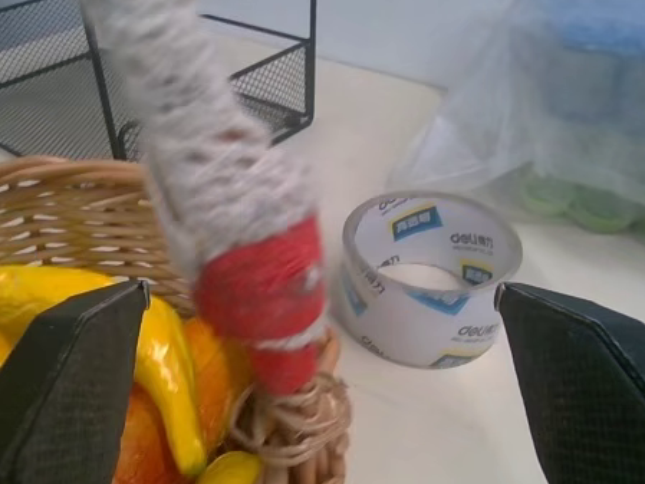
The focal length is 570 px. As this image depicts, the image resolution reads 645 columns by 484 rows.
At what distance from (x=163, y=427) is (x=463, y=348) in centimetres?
16.8

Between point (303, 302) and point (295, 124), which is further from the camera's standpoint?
point (295, 124)

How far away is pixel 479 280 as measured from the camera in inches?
13.06

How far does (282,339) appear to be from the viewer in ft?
0.37

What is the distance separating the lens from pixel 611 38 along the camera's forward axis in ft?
1.14

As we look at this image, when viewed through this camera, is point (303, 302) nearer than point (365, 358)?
Yes

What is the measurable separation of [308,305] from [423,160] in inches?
11.85

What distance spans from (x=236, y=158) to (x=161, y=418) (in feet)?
0.37

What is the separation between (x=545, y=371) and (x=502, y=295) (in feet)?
0.07

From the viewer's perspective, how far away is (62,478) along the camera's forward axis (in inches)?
2.48

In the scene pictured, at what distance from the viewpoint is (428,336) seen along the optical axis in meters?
0.28

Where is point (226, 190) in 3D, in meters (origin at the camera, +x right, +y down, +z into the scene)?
(-0.017, -0.009, 0.101)

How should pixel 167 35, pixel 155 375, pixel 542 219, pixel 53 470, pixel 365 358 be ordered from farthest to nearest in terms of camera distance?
pixel 542 219, pixel 365 358, pixel 155 375, pixel 167 35, pixel 53 470

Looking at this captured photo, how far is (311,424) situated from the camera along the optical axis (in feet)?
0.42

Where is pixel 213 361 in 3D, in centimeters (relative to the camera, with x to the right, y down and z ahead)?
(-4.0, 4.4, 20.5)

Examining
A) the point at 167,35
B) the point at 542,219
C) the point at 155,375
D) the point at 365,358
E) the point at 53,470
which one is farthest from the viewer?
the point at 542,219

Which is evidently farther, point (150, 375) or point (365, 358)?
point (365, 358)

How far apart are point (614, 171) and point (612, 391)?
0.36 meters

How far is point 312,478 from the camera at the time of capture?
0.14 meters

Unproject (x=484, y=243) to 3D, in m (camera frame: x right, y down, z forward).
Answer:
(0.095, 0.001, 0.341)

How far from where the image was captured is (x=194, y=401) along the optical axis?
0.19 m

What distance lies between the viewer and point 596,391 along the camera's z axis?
0.07 meters

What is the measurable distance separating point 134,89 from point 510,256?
0.27m
